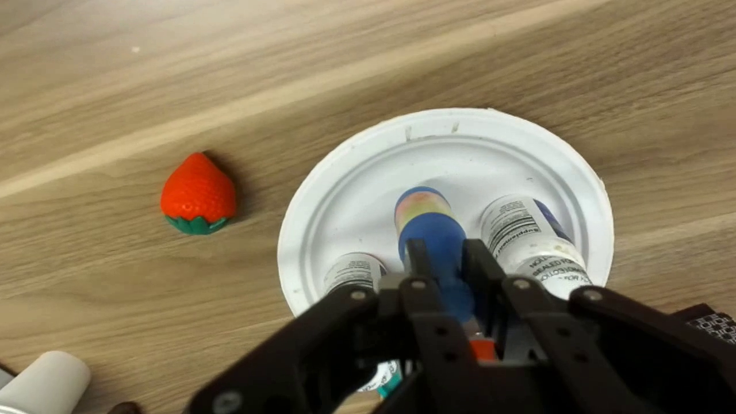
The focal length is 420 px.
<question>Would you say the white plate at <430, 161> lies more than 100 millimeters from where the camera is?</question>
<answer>Yes.</answer>
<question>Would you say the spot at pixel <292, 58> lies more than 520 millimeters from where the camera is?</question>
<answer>No.</answer>
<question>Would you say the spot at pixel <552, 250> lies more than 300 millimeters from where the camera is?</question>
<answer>No.</answer>
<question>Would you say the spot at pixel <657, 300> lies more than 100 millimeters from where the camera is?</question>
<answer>Yes.</answer>
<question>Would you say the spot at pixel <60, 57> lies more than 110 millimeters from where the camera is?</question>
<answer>Yes.</answer>
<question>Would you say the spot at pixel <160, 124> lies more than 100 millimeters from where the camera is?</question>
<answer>Yes.</answer>
